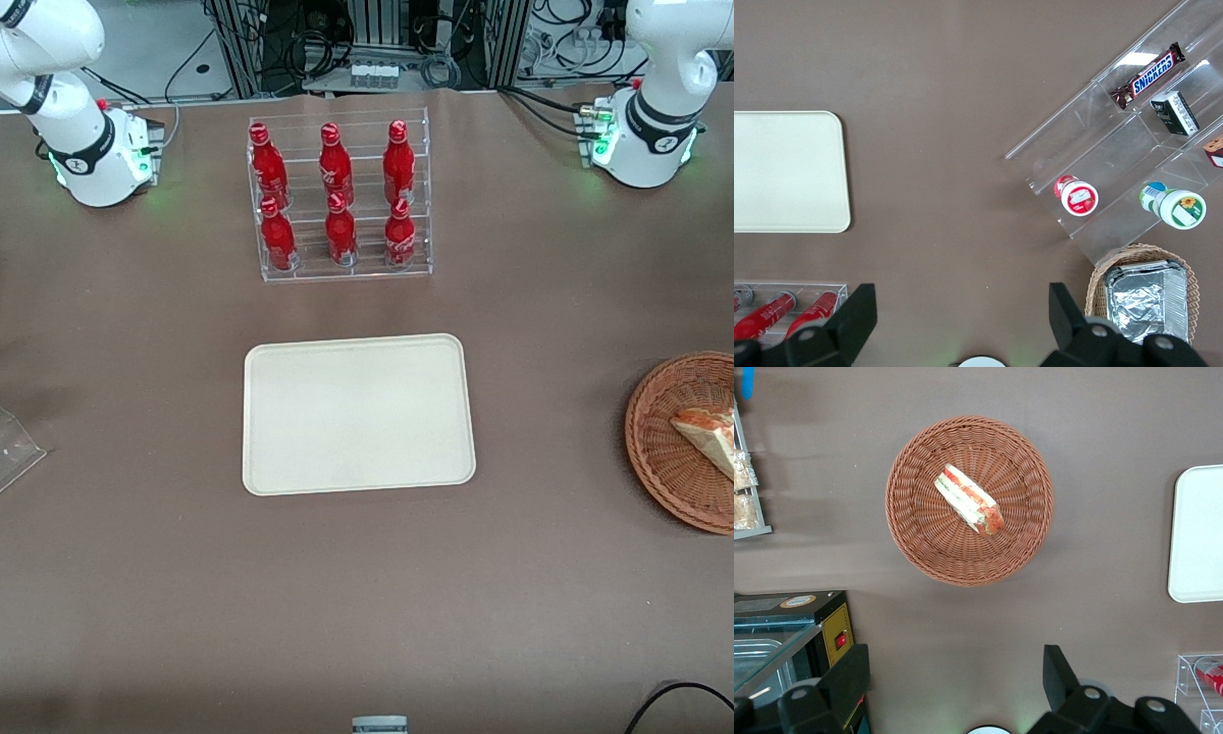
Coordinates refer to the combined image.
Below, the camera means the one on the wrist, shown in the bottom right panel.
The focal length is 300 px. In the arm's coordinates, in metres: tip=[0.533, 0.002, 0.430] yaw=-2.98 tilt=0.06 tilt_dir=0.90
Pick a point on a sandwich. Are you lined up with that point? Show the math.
Sandwich: pixel (968, 499)
Where the gripper would land: (983, 537)
Offset right in the picture ~ -0.017 m
Offset up in the picture ~ 0.074 m
Picture right, in the arm's axes = (cos(yaw), sin(yaw)) = (cos(-2.98), sin(-2.98)) = (-0.987, -0.161)
Picture up, in the arm's axes = (-sin(yaw), cos(yaw)) = (0.161, -0.987)
Move = offset right * picture right + offset up * picture up = -0.017 * (-0.987, -0.161) + 0.074 * (0.161, -0.987) = (0.029, -0.070) m
Goal = tip + move = (0.533, 0.002) + (0.029, -0.070) = (0.562, -0.068) m
Distance to move = sqrt(0.029**2 + (-0.070)**2) = 0.076 m
Lined up (within 0.02 m)? 0.076 >= 0.02, so no
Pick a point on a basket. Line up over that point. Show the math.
Basket: pixel (911, 530)
Where the gripper would land: (983, 537)
Offset right in the picture ~ -0.133 m
Offset up in the picture ~ 0.015 m
Picture right, in the arm's axes = (cos(yaw), sin(yaw)) = (cos(-2.98), sin(-2.98)) = (-0.987, -0.161)
Picture up, in the arm's axes = (-sin(yaw), cos(yaw)) = (0.161, -0.987)
Move = offset right * picture right + offset up * picture up = -0.133 * (-0.987, -0.161) + 0.015 * (0.161, -0.987) = (0.134, 0.007) m
Goal = tip + move = (0.533, 0.002) + (0.134, 0.007) = (0.667, 0.009) m
Distance to move = sqrt(0.134**2 + 0.007**2) = 0.134 m
Lined up before the move (within 0.02 m)? 0.134 >= 0.02, so no
